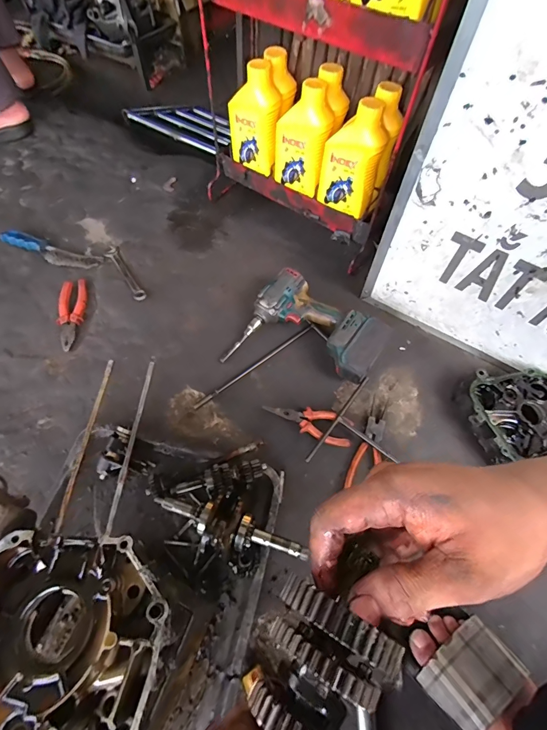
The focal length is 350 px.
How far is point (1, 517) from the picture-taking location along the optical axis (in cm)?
31.3

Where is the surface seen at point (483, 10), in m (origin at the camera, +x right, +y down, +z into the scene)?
(0.214, -0.360, 0.361)

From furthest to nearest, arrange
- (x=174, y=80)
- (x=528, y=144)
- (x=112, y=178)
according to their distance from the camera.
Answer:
(x=174, y=80)
(x=112, y=178)
(x=528, y=144)

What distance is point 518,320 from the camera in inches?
23.38

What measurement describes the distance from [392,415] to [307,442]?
0.17 metres

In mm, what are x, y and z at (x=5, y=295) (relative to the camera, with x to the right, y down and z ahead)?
(-583, -152, 772)

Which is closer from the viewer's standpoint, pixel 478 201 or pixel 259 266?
pixel 478 201

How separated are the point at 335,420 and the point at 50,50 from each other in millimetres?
2015

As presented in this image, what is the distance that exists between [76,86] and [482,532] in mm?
1907

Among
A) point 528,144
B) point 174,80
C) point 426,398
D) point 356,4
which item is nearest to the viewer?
point 528,144

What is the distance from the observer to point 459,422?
0.64 metres

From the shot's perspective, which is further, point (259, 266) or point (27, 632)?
point (259, 266)

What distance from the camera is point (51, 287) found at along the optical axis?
30.83 inches

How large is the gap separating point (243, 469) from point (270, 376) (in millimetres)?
197

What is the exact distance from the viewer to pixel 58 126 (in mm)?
1022

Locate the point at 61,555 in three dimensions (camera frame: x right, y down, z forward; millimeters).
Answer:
(-191, 171, 319)

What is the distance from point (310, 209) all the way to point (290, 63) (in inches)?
11.75

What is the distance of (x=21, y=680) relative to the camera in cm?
27.7

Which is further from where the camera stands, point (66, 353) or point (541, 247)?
point (66, 353)

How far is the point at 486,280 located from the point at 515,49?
29.8cm

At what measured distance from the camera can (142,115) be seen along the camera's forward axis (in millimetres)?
1155

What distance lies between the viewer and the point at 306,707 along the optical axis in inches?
6.14

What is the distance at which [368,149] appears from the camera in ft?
2.01
